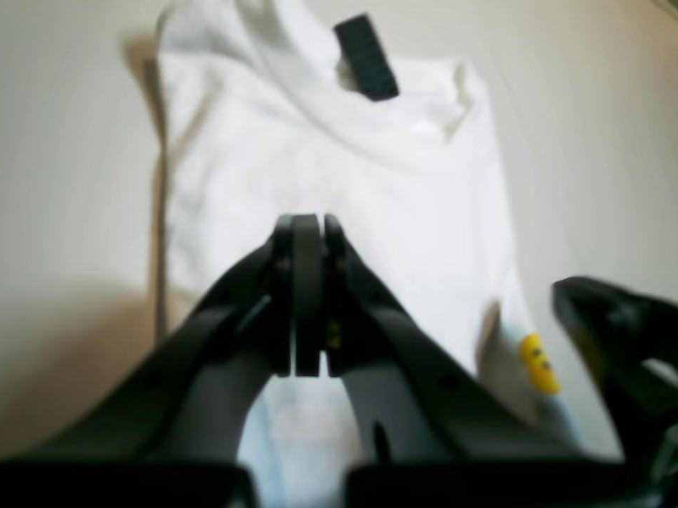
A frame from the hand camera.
**Question:** Report the depth value at pixel (208, 64). Report lengths in inches.
**Answer:** around 8.2 in

**Question:** Report the depth value at pixel (335, 99). Report lengths in inches.
**Answer:** around 9.3 in

**Question:** Report the depth value at pixel (208, 210). Report lengths in inches.
**Answer:** around 7.2 in

